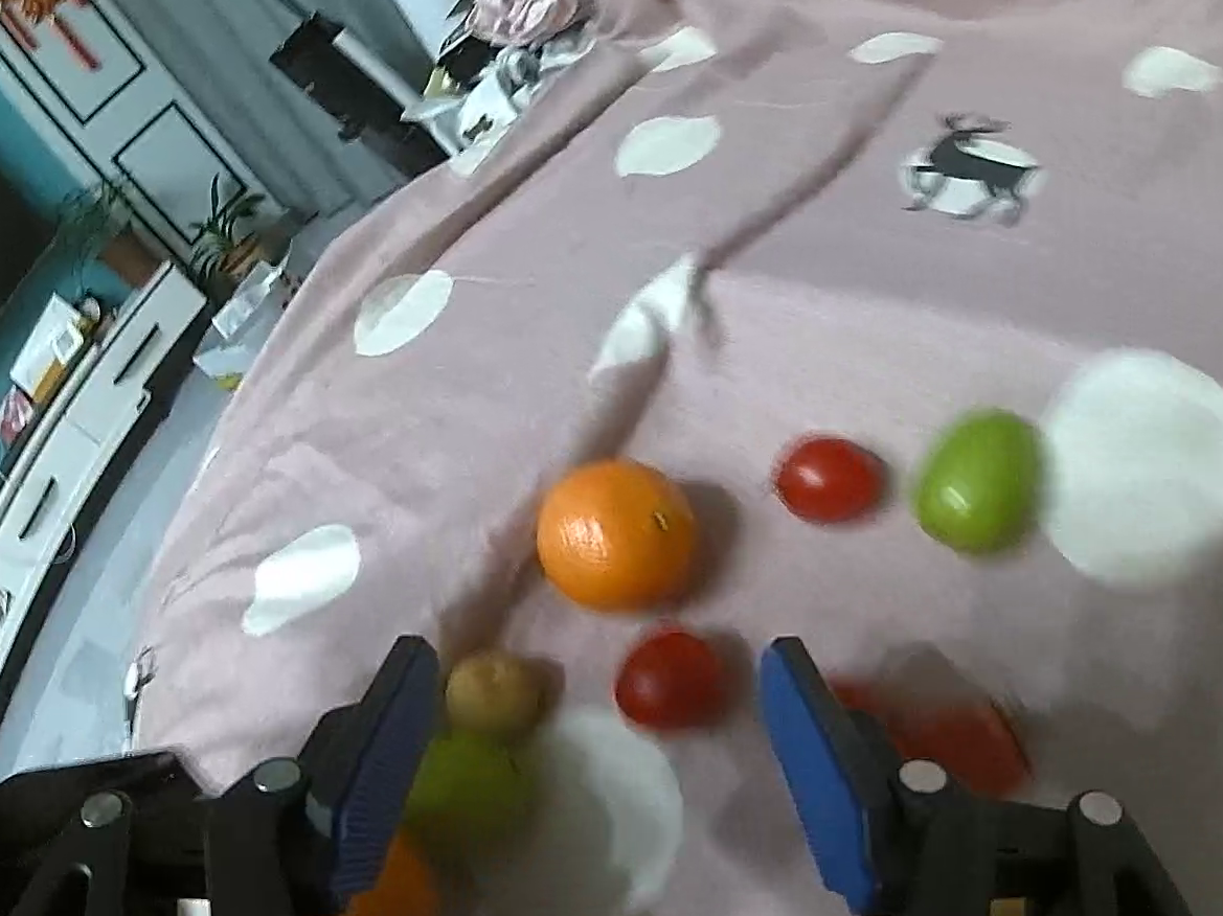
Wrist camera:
The estimated width of the orange at <616, 527> is 44 mm.
